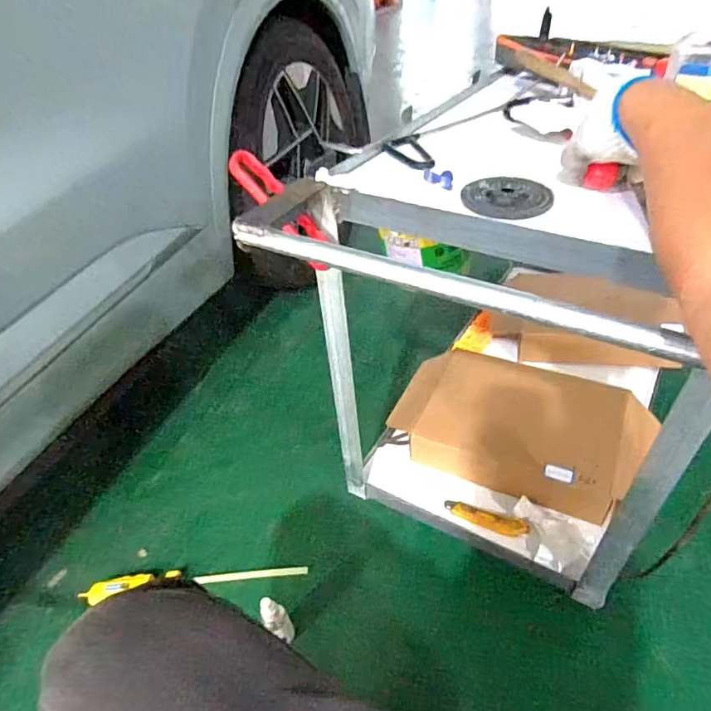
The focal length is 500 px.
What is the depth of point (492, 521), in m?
0.86
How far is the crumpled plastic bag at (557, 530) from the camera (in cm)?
82.5
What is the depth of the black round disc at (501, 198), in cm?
53.6
